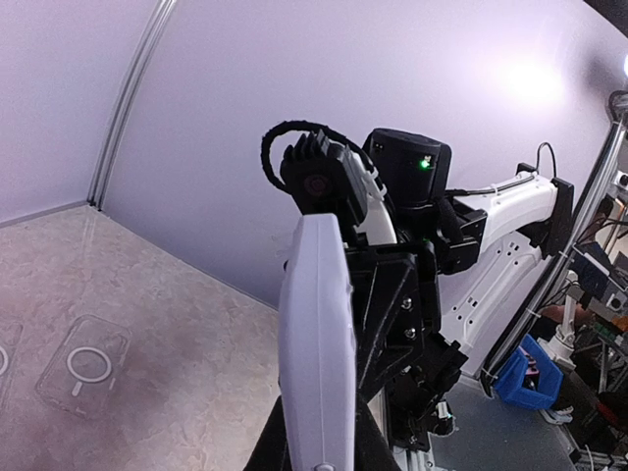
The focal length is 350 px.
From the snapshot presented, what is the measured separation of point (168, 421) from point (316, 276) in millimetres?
355

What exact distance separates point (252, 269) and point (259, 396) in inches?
13.62

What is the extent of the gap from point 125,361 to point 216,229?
39.8 centimetres

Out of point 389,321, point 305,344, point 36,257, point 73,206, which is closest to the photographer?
point 305,344

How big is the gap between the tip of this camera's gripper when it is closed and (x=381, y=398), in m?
0.500

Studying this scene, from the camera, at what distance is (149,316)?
46.5 centimetres

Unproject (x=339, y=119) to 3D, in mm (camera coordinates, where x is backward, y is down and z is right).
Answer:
(-640, -225, 46)

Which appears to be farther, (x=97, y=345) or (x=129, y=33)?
(x=129, y=33)

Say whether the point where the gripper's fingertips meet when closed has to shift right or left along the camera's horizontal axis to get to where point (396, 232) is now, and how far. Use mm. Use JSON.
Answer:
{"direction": "right", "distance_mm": 55}

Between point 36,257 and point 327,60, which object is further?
point 327,60

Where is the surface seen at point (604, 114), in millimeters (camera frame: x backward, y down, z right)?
(-556, -275, 654)

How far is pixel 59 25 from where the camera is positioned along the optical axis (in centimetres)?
38.3

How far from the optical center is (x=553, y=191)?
387mm

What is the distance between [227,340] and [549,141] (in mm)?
727

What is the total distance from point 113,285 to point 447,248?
0.480 metres

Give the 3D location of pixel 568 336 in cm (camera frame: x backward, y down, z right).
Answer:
(-107.1, 39.2, 99.6)

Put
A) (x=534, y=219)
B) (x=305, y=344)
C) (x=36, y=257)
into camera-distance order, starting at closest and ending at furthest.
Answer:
(x=305, y=344), (x=534, y=219), (x=36, y=257)

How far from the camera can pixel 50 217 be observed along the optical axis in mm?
539

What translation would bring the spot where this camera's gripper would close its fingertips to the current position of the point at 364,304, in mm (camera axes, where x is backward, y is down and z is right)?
(-81, -16, 24)

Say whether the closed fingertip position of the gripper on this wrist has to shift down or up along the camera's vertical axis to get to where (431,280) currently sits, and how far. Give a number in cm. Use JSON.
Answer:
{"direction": "up", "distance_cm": 2.4}

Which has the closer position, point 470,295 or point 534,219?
point 534,219

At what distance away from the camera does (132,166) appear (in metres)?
0.713

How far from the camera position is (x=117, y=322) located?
41.4 cm

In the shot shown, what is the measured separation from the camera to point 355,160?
187mm

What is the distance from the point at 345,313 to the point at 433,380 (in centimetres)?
47.8

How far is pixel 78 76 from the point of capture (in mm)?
497

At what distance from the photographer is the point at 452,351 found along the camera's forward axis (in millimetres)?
452
